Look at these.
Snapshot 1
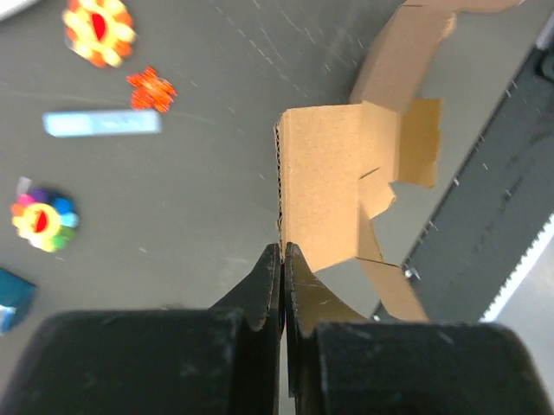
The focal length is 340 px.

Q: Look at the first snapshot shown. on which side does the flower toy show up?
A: Left
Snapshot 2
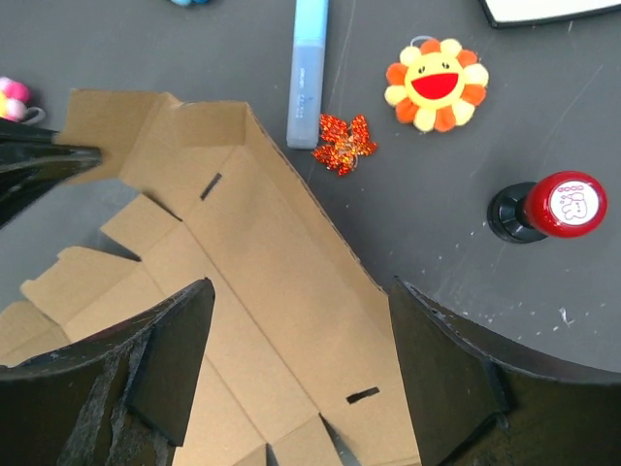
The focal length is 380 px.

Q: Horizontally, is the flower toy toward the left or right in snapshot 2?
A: Right
